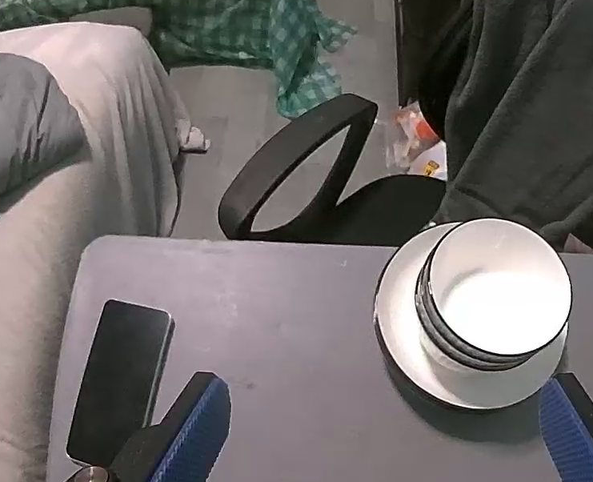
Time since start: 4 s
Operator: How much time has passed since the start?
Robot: 4 seconds
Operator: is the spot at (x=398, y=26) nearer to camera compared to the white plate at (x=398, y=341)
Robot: no
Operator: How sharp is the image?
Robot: Somewhat soft and grainy
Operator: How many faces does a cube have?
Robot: Six faces
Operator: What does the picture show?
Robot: A gripper is over a grey table holding a black phone and some white dishes, with a black chair and a bed nearby.
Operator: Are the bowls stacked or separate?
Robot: Stacked
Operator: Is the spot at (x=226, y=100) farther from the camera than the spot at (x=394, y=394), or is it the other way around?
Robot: spot at (x=226, y=100)
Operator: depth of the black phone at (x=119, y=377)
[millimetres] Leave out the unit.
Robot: 397
